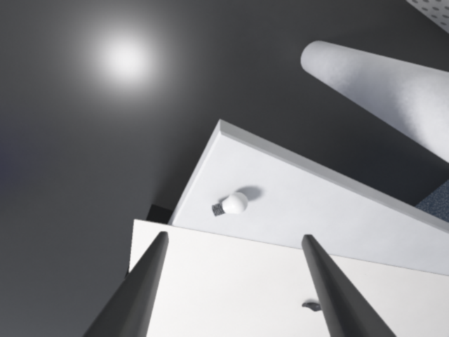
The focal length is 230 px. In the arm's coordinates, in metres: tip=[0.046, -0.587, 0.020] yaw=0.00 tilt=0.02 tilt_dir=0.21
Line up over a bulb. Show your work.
Bulb: pixel (231, 205)
Going straight down, the gripper lands at: (230, 165)
Gap right in the picture ≈ 0.001 m
Gap up in the picture ≈ -0.031 m
Picture right, in the arm's axes = (cos(yaw), sin(yaw)) = (cos(0.00), sin(0.00)) = (1.000, 0.000)
Picture up, in the arm's axes = (-sin(yaw), cos(yaw)) = (0.000, 1.000)
Move = gap right × picture right + gap up × picture up = 0.001 × (1.000, 0.000) + (-0.031) × (0.000, 1.000) = (0.001, -0.031) m
New position = tip + move = (0.046, -0.587) + (0.001, -0.031) = (0.047, -0.618) m
Length of the move = √(0.001² + (-0.031)²) = 0.031 m
Already lined up (within 0.02 m)? 0.031 ≥ 0.02, so no
